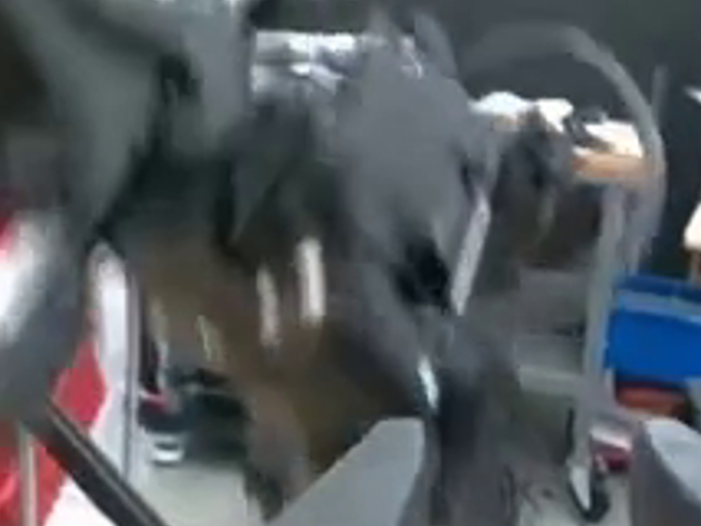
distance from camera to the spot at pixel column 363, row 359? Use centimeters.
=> Approx. 30.0 cm
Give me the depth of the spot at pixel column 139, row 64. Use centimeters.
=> Approx. 27.2 cm
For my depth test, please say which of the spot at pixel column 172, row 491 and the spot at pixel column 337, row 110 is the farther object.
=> The spot at pixel column 172, row 491
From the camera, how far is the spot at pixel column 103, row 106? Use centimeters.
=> Approx. 25.9 cm
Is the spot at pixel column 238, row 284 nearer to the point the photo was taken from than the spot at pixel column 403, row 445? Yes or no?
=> No
